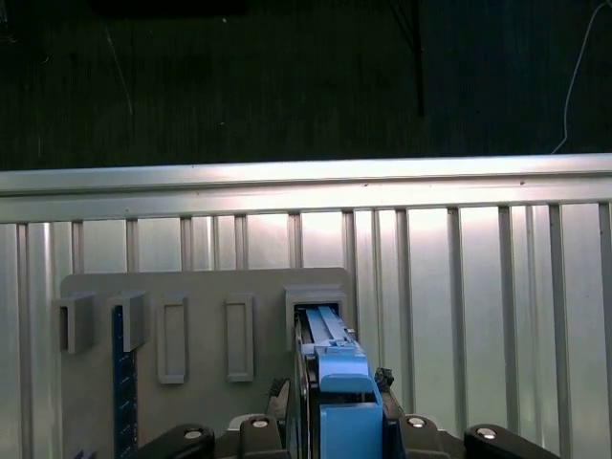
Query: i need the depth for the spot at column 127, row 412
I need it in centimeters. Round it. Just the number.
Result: 25
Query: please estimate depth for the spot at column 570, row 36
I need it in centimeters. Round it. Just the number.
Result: 117
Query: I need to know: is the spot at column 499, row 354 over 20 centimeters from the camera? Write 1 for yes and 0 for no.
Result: 1
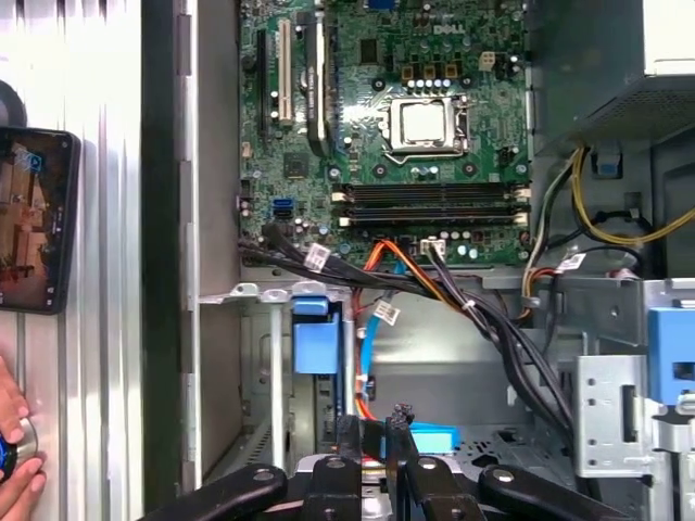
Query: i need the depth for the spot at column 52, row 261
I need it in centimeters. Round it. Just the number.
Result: 38
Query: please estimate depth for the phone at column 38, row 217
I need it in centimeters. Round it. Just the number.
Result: 38
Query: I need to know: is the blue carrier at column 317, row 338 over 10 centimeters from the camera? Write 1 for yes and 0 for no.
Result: 1
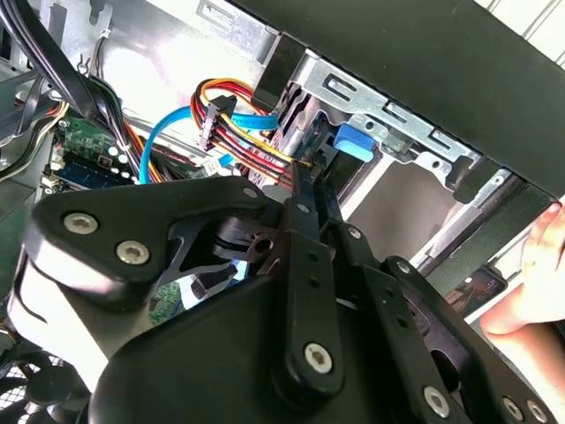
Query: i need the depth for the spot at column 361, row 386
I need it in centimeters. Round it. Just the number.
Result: 7
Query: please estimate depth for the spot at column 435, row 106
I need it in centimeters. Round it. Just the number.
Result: 12
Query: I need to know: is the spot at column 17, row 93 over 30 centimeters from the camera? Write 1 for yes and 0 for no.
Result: 0
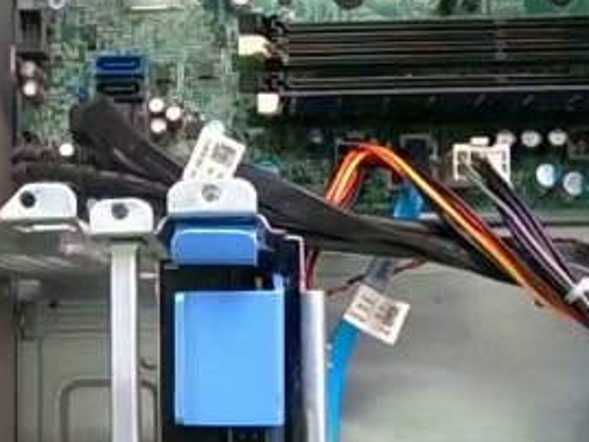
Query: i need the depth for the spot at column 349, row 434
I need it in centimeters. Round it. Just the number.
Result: 32
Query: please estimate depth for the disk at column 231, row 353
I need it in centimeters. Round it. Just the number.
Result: 17
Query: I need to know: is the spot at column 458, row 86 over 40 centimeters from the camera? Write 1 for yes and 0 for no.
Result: 0
